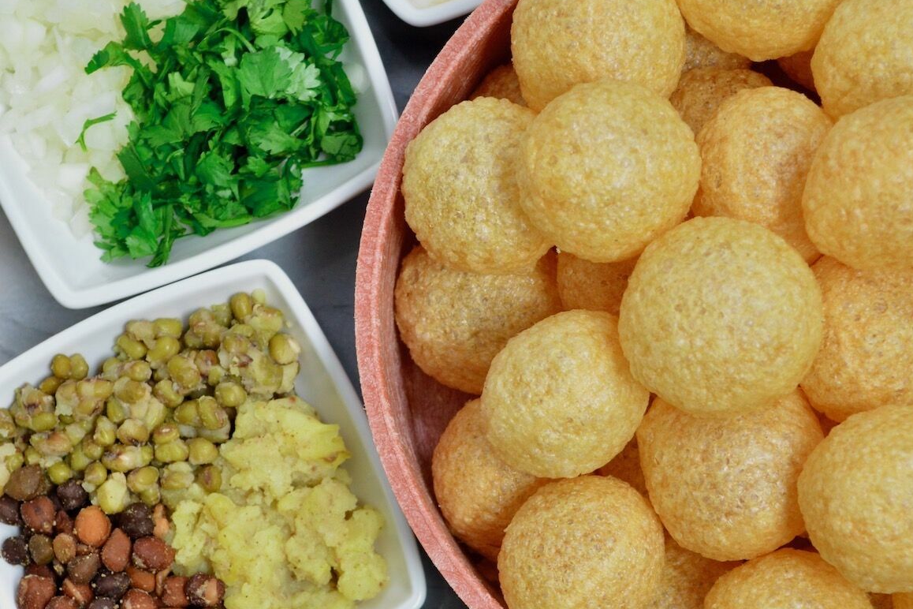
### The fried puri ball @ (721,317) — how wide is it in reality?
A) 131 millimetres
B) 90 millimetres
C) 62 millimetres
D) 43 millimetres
D

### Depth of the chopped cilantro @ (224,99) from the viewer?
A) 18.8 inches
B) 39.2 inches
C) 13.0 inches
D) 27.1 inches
A

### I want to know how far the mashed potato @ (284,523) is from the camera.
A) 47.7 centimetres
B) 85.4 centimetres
A

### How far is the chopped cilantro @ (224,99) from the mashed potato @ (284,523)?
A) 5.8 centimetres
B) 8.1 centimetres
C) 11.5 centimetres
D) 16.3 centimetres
C

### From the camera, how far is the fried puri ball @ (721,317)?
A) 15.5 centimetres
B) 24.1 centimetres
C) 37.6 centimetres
C

